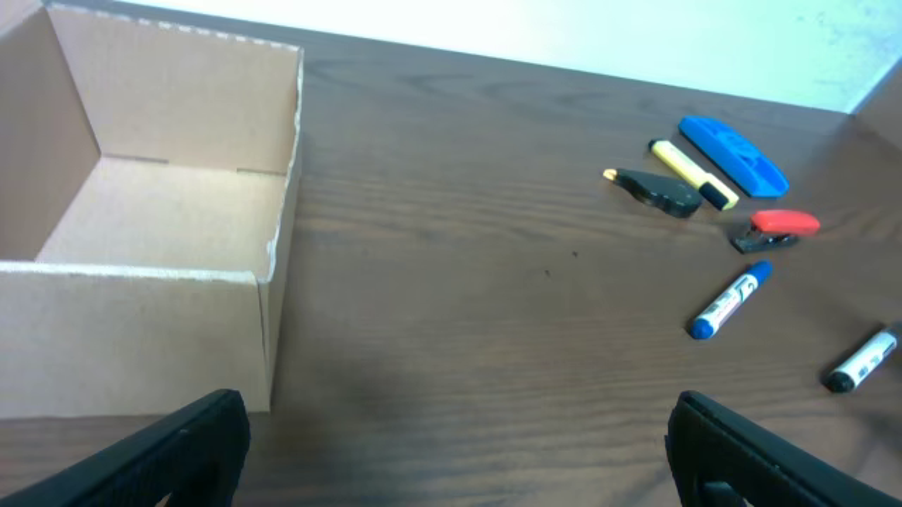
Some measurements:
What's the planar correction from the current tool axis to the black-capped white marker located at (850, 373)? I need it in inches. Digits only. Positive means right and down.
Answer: [+11.2, +5.8]
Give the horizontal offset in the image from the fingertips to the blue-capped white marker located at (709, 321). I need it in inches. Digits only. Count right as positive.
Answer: +7.2
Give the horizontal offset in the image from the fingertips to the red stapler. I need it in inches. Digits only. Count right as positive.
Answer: +11.7
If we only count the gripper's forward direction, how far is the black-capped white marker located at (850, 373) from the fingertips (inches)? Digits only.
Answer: 7.3
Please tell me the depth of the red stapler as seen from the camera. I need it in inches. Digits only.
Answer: 16.5
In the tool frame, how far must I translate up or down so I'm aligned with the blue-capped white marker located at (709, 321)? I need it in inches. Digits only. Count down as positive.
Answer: +4.5
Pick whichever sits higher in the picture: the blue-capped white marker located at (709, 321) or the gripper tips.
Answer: the blue-capped white marker located at (709, 321)
